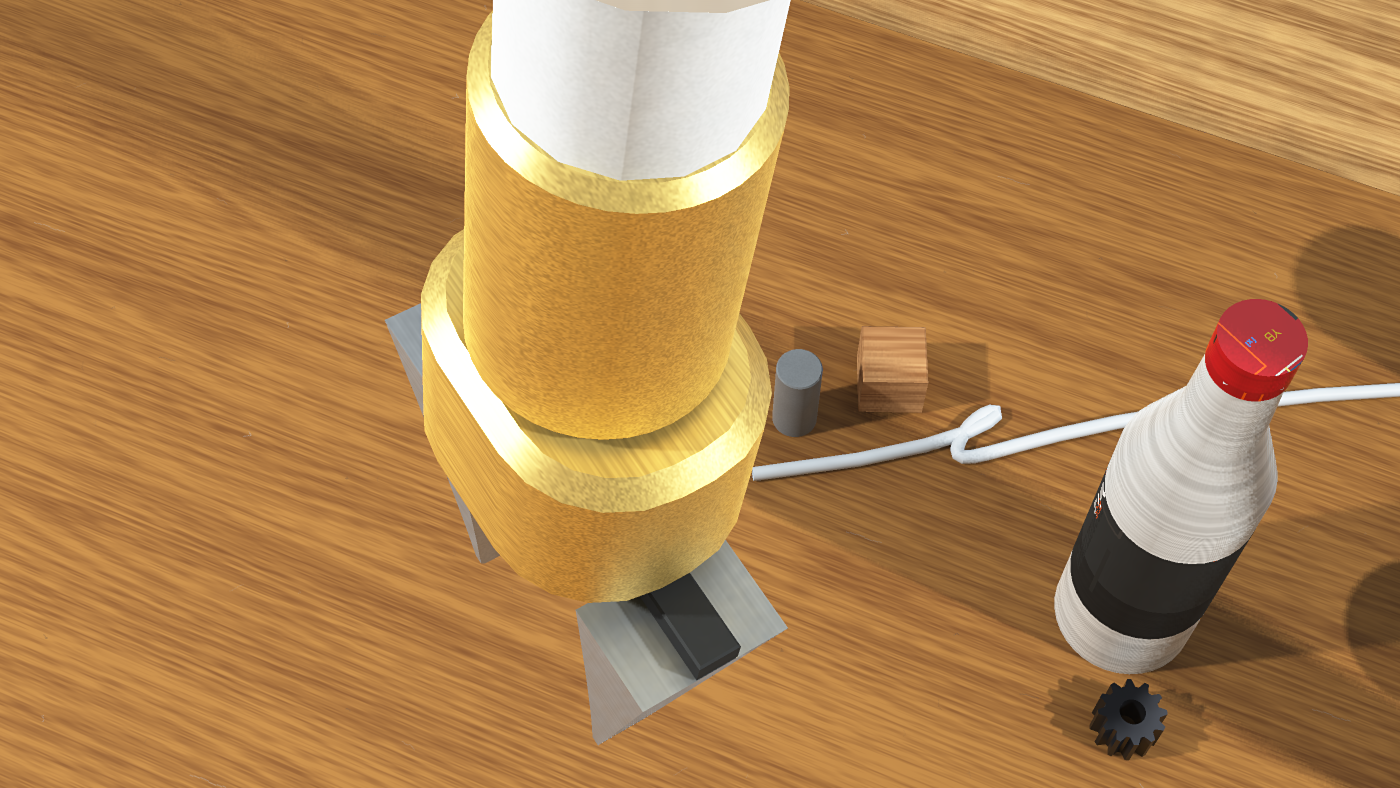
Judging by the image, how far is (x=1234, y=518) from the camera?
691mm

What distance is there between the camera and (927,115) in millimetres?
963

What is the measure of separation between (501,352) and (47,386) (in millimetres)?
633

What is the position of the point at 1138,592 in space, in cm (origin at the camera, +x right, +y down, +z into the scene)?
(17.3, 7.8, 74.7)

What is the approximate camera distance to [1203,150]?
0.95 meters

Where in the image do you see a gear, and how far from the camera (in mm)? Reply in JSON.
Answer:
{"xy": [1132, 708], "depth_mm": 798}

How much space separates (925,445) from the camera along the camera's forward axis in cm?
86.3

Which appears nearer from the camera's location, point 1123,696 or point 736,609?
point 736,609

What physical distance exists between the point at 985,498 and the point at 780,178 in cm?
19.8

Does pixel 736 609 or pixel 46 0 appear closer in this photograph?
pixel 736 609

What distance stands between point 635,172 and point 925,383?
601 mm

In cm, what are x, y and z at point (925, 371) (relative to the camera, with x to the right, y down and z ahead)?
(10.2, -1.0, 85.5)

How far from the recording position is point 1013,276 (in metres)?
0.92

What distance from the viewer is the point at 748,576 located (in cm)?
37.3

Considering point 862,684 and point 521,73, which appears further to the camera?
point 862,684

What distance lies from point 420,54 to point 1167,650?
0.48 m

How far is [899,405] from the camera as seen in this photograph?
872mm

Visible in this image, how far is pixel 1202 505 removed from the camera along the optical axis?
0.69 meters
